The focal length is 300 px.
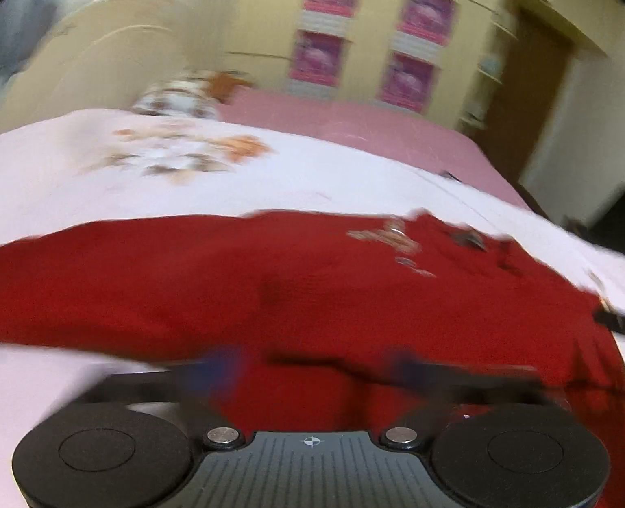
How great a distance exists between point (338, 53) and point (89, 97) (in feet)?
6.314

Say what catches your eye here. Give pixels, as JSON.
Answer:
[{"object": "red garment", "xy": [231, 285]}]

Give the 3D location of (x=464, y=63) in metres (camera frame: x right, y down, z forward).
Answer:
(1.329, -1.711, 2.035)

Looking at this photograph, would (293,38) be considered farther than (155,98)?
Yes

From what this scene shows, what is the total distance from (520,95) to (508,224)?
11.002ft

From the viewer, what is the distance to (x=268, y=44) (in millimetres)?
2032

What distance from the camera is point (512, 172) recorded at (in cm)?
286.8

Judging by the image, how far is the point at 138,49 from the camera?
1.277 metres

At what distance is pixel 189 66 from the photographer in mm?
1613

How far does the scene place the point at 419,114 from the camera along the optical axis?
2.441 metres

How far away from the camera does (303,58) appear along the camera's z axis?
212.8cm

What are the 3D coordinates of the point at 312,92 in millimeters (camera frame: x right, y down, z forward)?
(-4, -1393, 2348)

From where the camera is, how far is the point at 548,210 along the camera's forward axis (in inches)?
88.43

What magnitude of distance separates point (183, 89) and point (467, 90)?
237.4 cm

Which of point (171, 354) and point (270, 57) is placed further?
point (270, 57)

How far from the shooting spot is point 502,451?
45mm

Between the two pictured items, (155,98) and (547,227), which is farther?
(155,98)

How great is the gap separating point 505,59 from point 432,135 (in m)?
2.369
